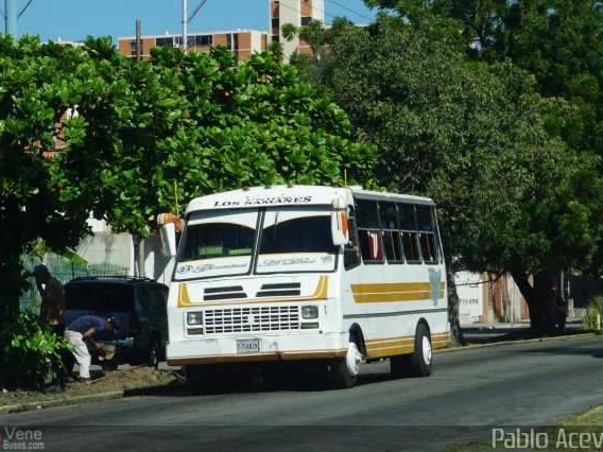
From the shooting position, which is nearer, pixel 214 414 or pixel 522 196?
pixel 214 414

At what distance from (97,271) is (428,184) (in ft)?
30.7

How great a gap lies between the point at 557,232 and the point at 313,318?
24.3 metres

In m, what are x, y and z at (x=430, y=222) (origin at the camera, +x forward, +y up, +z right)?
(24.21, 0.07, 2.36)

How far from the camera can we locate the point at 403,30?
37.2 meters

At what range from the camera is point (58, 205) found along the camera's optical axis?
19411 mm

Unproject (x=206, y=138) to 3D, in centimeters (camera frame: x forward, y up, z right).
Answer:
(2582, 171, -185)

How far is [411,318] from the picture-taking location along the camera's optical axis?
22.3 metres

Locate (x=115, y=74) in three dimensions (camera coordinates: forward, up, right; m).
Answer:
(19.75, 2.26, -2.78)

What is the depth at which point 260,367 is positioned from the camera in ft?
65.4

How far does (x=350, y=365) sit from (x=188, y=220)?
337 cm

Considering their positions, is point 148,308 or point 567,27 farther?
point 567,27

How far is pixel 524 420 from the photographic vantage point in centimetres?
1456

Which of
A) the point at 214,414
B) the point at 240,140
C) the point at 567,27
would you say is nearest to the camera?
the point at 214,414

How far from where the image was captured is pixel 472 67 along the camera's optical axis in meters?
39.5

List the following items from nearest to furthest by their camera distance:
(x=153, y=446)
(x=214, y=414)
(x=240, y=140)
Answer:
(x=153, y=446) → (x=214, y=414) → (x=240, y=140)

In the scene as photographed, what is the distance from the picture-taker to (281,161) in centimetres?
2744

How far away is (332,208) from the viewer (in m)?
19.2

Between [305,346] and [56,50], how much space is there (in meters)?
5.87

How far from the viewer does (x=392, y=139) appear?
33.8 m

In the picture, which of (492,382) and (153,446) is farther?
(492,382)

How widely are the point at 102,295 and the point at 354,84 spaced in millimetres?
11284

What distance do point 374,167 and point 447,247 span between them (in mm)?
4195
